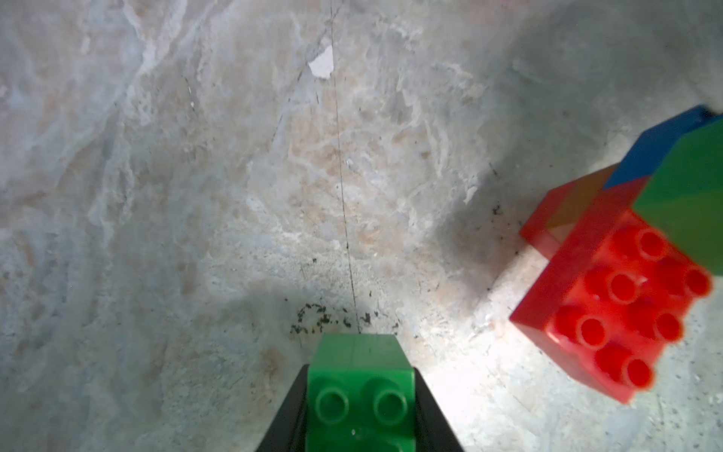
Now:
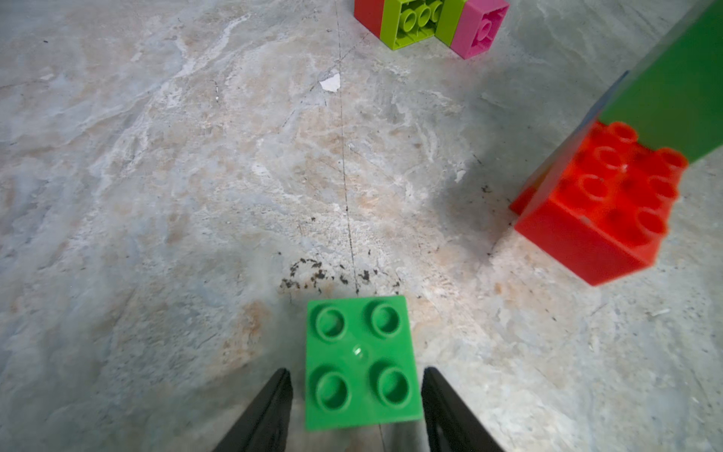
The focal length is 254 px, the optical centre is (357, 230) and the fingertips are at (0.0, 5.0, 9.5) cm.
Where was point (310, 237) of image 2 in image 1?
[313, 280]
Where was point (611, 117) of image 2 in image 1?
[645, 212]
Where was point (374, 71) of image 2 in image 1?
[375, 36]
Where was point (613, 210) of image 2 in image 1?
[611, 343]
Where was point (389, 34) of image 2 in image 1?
out of view
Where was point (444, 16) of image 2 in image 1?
out of view
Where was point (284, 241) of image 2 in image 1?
[288, 286]
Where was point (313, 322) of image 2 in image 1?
[313, 404]
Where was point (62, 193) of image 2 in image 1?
[73, 247]
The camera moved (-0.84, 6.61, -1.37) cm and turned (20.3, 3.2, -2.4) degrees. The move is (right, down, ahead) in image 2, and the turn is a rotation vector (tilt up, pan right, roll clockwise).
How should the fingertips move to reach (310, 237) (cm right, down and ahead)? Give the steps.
Same point in image 1: (313, 280)
Lens distortion: small
Corrected for the turn = (313, 280) rotated by (-20.3, -3.2, 2.4) degrees = (286, 384)
Shift in y = 384 - 237 = 147 px
Pixels from centre = 384 - 230 = 154 px
Depth = (focal length * move down - pixels from centre * move ahead) / shift = (254 * 6.61 - 154 * (-1.37)) / 147 = (1678.94 - (-210.98)) / 147 = 1889.92 / 147 = 12.9 cm
Right of the camera = (x - centre x) * depth / focal length = (310 - 357) * 12.9 / 254 = -2.4 cm
Down from the camera = (y - centre y) * depth / focal length = (237 - 230) * 12.9 / 254 = 0.4 cm
Offset = (right, down, depth) - fingertips = (-2.4, 0.4, 12.9) - (0.0, 5.0, 9.5) = (-2.4, -4.6, 3.4) cm
If I closed now, would that point be between the fingertips? no
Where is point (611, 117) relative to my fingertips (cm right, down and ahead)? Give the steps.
Same point in image 1: (645, 212)
Lens distortion: small
Corrected for the turn = (645, 212) rotated by (-20.3, -3.2, 2.4) degrees = (625, 314)
Shift in y = 314 - 117 = 197 px
Pixels from centre = 314 - 230 = 84 px
Depth = (focal length * move down - pixels from centre * move ahead) / shift = (254 * 6.61 - 84 * (-1.37)) / 197 = (1678.94 - (-115.08)) / 197 = 1794.02 / 197 = 9.1 cm
Right of the camera ≈ 9.2 cm
Down from the camera ≈ -3.8 cm
Offset = (right, down, depth) - fingertips = (9.2, -3.8, 9.1) - (0.0, 5.0, 9.5) = (9.2, -8.8, -0.4) cm
If I closed now, would that point be between the fingertips? no
